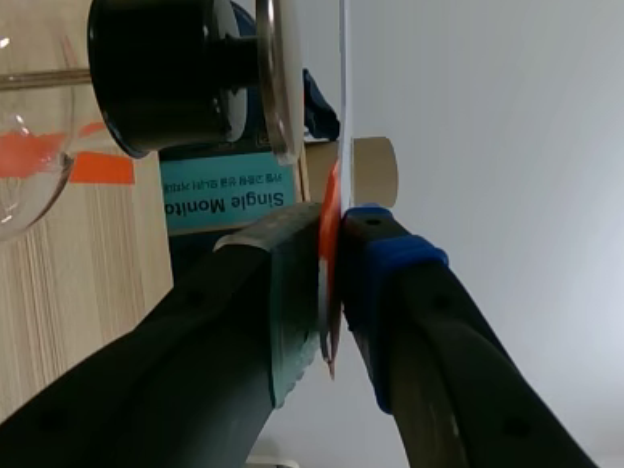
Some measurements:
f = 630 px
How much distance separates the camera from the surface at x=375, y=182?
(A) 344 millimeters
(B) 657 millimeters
B
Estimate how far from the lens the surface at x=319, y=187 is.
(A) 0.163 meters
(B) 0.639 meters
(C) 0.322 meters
B
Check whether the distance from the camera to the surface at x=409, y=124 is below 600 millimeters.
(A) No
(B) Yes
A
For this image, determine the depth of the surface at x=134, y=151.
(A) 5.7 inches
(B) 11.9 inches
A
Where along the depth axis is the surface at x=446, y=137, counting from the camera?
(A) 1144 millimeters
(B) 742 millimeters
A
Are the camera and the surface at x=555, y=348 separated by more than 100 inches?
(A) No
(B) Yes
A
